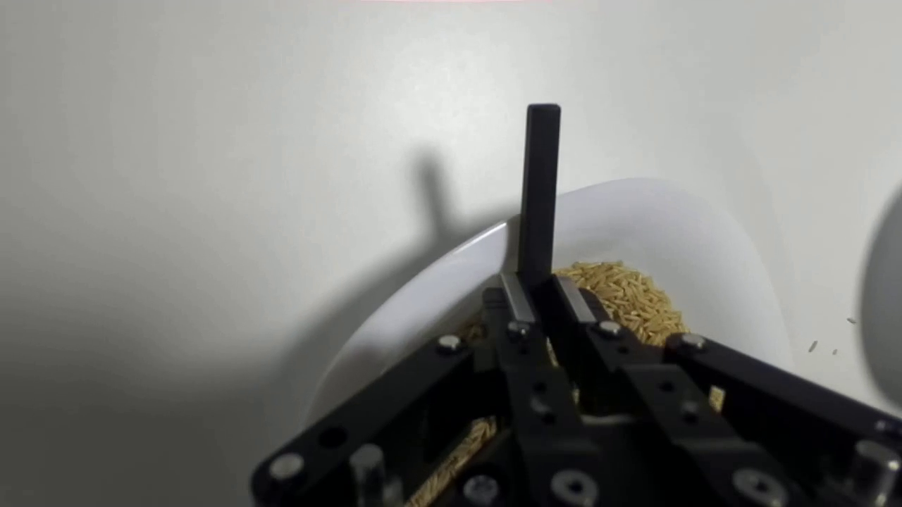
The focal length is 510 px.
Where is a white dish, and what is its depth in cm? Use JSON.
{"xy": [733, 282], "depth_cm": 21.8}
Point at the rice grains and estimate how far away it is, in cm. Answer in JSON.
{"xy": [634, 299], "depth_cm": 20.8}
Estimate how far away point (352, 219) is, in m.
0.192
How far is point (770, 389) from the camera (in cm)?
10.6
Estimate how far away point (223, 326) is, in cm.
17.9
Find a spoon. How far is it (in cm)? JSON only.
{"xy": [542, 177], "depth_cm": 15.5}
